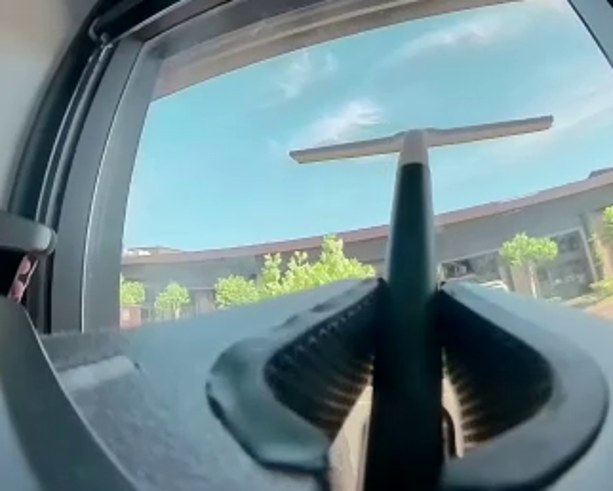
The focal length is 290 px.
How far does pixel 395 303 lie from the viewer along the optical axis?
0.336ft

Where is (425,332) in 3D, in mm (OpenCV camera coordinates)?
(38, 31, 96)

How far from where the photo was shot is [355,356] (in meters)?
0.098

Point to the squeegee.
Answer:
(408, 236)

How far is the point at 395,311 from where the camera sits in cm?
10.2

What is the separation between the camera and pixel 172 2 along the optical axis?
365 mm

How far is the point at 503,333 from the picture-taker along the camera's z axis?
0.065 m

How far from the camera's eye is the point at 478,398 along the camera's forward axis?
3.22 inches

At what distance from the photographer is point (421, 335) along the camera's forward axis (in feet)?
0.314

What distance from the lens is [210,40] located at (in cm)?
44.7
